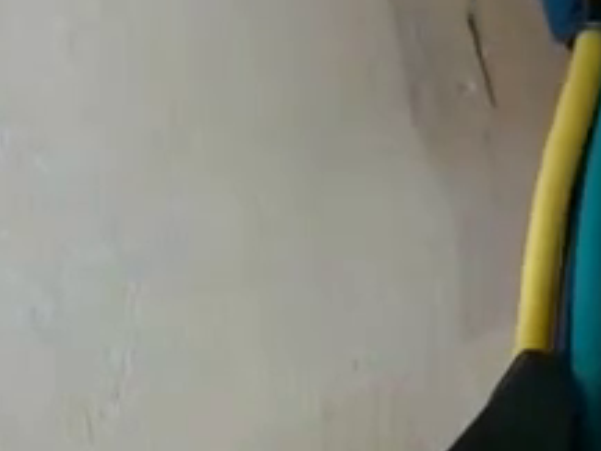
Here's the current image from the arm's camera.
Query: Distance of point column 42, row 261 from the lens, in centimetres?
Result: 13.7 cm.
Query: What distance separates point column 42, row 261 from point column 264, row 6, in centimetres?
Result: 4.8 cm.
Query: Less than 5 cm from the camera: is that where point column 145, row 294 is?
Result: Nope.
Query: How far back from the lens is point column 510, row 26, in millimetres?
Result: 125 mm.
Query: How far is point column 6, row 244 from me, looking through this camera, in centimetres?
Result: 14.0 cm.
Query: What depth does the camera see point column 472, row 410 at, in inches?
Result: 4.4 in.
